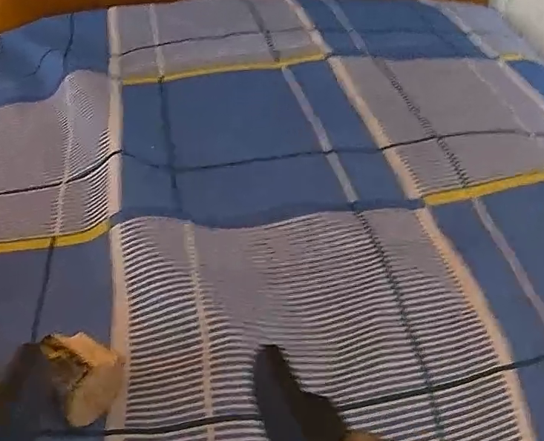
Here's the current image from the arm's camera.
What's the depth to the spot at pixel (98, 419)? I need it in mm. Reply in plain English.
The spot at pixel (98, 419) has a depth from the camera of 161 millimetres.
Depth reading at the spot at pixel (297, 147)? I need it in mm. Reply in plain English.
From where the picture was taken, the spot at pixel (297, 147) is about 286 millimetres away.
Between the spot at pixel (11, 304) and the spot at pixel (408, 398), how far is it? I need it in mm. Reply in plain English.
The estimated distance from the spot at pixel (11, 304) to the spot at pixel (408, 398) is 192 millimetres.
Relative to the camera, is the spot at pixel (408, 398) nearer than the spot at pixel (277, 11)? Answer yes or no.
Yes
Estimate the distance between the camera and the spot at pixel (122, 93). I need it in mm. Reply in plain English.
The spot at pixel (122, 93) sits 311 millimetres from the camera.
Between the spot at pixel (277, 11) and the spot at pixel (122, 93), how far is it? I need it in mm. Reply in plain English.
Measured point to point, the spot at pixel (122, 93) and the spot at pixel (277, 11) are 184 millimetres apart.
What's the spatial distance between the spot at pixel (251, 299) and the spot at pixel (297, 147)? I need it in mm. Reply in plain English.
The 3D distance between the spot at pixel (251, 299) and the spot at pixel (297, 147) comes to 118 millimetres.
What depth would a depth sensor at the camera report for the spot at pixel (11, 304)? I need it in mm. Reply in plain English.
The spot at pixel (11, 304) has a depth from the camera of 199 millimetres.
